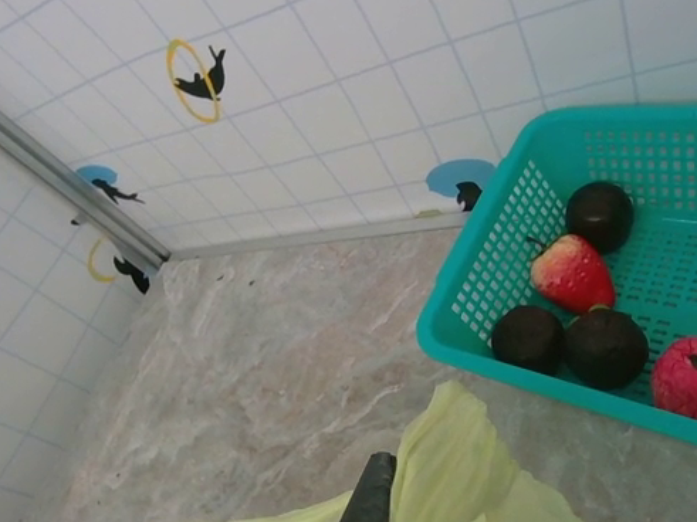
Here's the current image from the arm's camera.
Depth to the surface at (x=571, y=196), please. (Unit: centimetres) 49.8
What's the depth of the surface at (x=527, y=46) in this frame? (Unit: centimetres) 47.2
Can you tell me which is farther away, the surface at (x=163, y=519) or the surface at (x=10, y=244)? surface at (x=10, y=244)
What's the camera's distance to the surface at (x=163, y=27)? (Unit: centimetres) 57.8
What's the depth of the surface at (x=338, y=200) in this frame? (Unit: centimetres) 72.4
